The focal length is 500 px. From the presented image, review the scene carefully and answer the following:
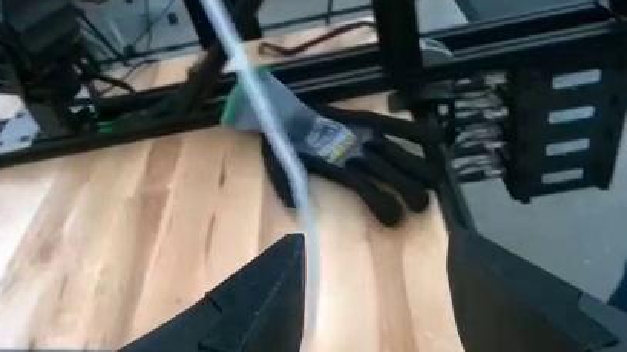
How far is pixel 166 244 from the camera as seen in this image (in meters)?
0.406

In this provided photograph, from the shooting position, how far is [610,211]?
1.187m

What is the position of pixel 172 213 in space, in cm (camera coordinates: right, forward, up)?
(-12.0, 43.2, -3.2)

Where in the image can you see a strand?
[296,173]

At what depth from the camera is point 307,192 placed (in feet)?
1.340

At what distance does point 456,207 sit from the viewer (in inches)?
14.47

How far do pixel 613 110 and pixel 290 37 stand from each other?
1.239ft

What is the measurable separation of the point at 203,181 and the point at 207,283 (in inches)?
4.68

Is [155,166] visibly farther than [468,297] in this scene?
Yes

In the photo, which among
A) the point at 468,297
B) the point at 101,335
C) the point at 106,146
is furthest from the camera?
the point at 106,146

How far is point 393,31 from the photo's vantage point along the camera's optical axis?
452 mm

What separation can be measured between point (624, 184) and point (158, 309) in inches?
49.92

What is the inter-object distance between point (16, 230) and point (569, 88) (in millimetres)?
544

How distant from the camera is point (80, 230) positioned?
1.448 ft

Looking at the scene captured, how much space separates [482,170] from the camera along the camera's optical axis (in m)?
0.577

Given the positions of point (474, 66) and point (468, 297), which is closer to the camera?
point (468, 297)

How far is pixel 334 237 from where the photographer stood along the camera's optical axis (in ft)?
1.213

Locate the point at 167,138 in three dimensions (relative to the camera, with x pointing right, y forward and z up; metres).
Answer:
(-0.150, 0.519, 0.039)
